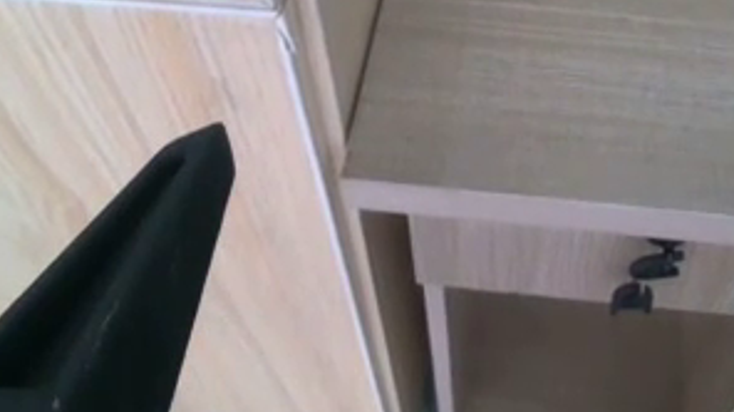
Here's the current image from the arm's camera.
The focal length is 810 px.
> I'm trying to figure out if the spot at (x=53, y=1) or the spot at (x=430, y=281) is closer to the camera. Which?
the spot at (x=53, y=1)
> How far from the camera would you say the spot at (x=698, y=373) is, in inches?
34.0 inches
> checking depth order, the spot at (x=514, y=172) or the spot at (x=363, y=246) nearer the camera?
the spot at (x=514, y=172)
